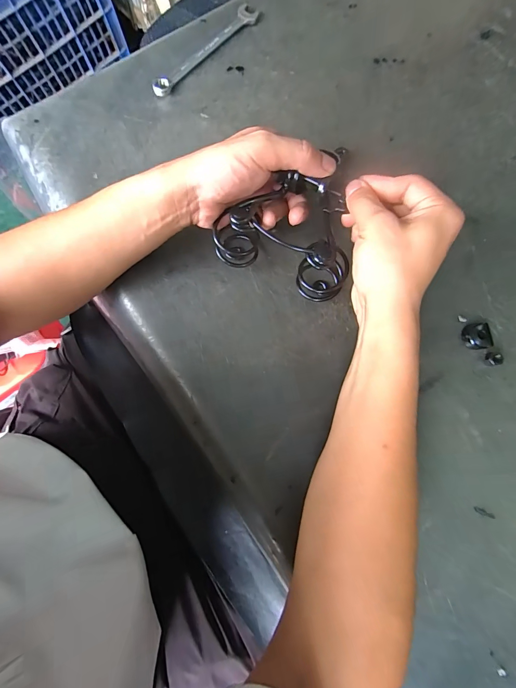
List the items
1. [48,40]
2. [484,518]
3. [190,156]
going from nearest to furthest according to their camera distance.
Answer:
[190,156] → [484,518] → [48,40]

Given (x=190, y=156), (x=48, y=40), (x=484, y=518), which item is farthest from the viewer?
(x=48, y=40)

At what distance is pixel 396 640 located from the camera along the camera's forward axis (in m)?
0.185

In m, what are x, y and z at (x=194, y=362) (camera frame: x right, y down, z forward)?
(-0.062, 0.018, 0.307)

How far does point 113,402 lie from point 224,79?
412 mm

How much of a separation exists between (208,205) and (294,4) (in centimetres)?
34.4

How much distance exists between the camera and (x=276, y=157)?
243mm

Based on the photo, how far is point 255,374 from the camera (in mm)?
307

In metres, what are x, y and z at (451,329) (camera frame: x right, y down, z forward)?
(0.193, -0.014, 0.314)

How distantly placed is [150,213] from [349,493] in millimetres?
267

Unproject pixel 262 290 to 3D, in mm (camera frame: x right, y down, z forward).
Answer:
(5, -55, 326)

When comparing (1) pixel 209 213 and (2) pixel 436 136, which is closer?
(1) pixel 209 213

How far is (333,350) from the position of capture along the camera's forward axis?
0.308 m

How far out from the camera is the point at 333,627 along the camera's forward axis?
0.192m

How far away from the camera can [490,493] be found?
0.927 ft

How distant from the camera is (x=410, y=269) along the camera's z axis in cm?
22.4

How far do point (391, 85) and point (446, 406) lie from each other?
0.374 metres

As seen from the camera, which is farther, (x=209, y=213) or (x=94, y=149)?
(x=94, y=149)

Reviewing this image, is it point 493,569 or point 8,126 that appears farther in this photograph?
point 8,126

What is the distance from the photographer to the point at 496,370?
30.5 cm

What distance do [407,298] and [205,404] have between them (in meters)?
0.197

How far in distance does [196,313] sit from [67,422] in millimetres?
234

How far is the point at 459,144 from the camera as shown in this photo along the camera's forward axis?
35.7 cm
